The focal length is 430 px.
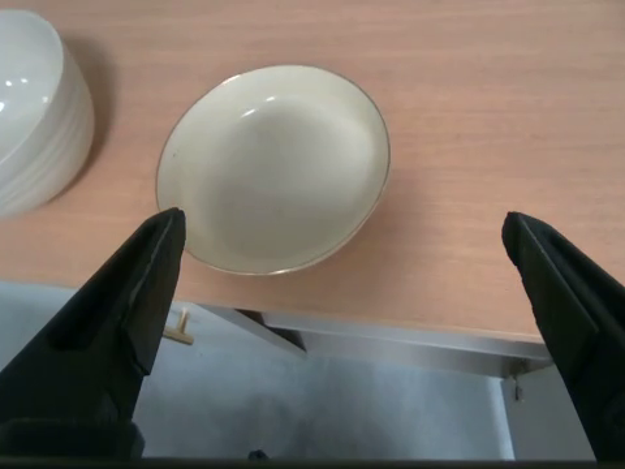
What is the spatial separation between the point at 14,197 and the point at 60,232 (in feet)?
0.153

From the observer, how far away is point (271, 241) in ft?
0.885

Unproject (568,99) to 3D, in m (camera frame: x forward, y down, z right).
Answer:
(0.264, -0.084, 0.160)

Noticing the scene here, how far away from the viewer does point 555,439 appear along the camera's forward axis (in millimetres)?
547

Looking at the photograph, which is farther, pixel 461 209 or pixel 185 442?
pixel 185 442

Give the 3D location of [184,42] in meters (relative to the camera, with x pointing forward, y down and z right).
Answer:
(0.360, -0.163, -0.108)

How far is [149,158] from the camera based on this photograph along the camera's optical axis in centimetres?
32.1

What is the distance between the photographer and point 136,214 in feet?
0.992

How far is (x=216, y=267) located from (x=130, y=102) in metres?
0.193

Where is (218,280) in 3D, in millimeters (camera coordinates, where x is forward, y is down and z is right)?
(271, 29, -60)

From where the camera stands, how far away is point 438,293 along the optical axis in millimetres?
236

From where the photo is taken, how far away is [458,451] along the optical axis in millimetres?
881

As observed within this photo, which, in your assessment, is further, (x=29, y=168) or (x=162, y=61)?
(x=162, y=61)

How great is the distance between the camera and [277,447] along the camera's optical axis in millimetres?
955

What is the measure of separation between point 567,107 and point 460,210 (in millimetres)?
96

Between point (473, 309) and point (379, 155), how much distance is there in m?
0.106

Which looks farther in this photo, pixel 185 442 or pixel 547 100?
pixel 185 442

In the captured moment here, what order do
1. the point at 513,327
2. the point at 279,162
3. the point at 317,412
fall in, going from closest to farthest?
the point at 513,327
the point at 279,162
the point at 317,412

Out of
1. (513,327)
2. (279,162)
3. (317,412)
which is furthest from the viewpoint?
(317,412)

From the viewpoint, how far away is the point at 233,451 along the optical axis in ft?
3.181

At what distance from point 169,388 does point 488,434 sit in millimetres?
732

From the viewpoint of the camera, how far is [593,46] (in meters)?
0.275

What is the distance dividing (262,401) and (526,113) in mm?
895
